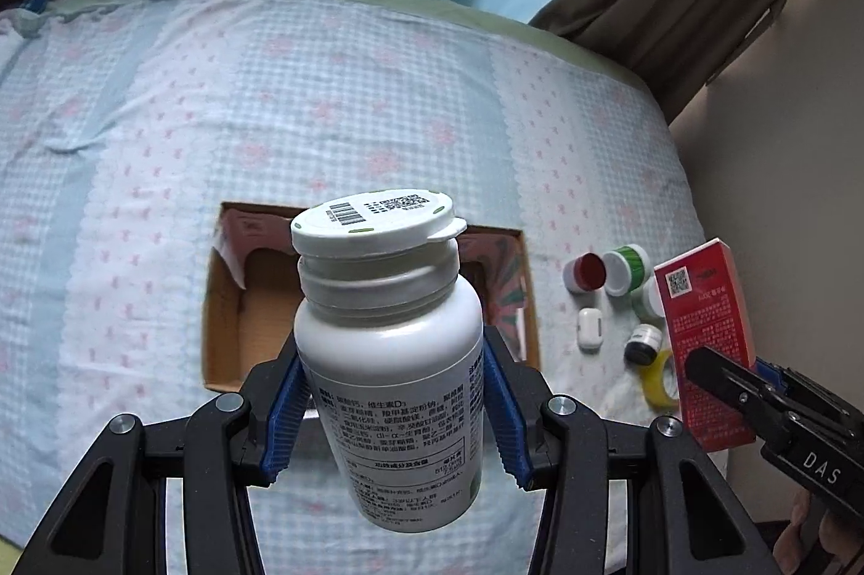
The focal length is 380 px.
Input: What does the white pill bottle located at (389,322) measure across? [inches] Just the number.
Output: 1.7
